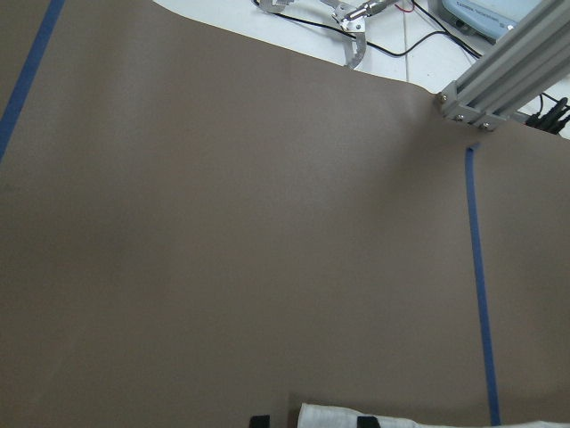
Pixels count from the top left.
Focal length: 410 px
The distance from the camera to the point at (387,387) is 31.1 centimeters.
The point at (281,213) lies at roughly 33.5 centimeters from the camera.
The point at (430,313) lies at a distance from the point at (508,91) of about 22.2 centimeters.
The point at (281,213) lies at a distance from the point at (326,147) of about 8.1 centimeters.
In camera coordinates, the point at (430,313) has a depth of 34.6 centimeters.
The z-distance from the camera to the point at (326,147) is 37.3 centimeters.
Of the point at (268,158) and the point at (240,25), the more distant from the viewpoint is the point at (240,25).
The image puts the point at (508,91) at a depth of 39.0 centimeters.
